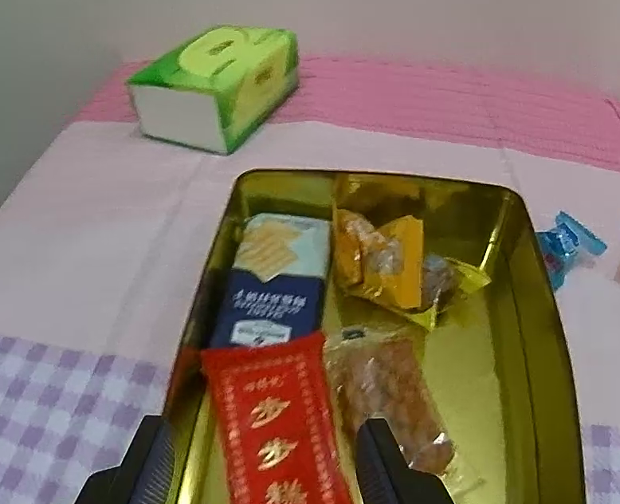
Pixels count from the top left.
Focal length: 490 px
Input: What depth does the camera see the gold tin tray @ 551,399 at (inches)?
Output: 8.2 inches
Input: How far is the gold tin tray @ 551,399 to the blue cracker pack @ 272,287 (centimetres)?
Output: 15.8 centimetres
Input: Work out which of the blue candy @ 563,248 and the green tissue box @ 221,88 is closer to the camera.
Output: The blue candy
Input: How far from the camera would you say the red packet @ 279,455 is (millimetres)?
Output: 200 millimetres
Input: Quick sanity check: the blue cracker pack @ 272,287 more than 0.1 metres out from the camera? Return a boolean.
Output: True
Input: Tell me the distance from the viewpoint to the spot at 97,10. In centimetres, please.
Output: 49.5 centimetres
